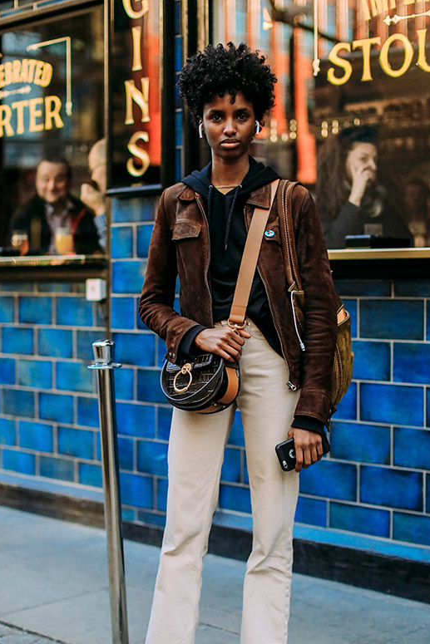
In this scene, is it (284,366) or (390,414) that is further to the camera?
(390,414)

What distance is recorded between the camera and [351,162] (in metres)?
5.64

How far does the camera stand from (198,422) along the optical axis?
350 cm

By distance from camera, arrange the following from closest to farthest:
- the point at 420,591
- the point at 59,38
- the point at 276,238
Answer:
the point at 276,238 → the point at 420,591 → the point at 59,38

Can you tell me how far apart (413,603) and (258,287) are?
7.11 feet

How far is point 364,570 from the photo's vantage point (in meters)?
5.13

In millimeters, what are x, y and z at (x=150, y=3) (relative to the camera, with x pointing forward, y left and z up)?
(6015, 371, 1818)

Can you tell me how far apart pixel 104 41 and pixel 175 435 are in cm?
359

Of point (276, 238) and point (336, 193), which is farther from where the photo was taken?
point (336, 193)

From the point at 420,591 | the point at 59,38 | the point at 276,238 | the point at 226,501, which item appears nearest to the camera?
the point at 276,238

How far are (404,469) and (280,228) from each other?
2027 mm

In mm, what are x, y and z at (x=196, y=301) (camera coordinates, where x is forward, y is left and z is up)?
(3513, 62, 70)

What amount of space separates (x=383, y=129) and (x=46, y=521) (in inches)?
128

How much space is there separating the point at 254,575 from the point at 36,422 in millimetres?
3797

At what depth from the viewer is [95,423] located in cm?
664

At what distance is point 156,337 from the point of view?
606cm

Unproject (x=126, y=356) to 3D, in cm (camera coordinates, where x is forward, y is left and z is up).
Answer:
(627, 54, -21)

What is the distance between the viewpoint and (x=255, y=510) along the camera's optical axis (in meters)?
3.50

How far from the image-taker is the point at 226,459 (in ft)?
19.2

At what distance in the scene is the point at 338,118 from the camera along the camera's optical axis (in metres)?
5.70

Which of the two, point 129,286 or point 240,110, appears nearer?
point 240,110

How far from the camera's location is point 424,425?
4999 millimetres

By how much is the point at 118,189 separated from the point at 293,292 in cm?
298
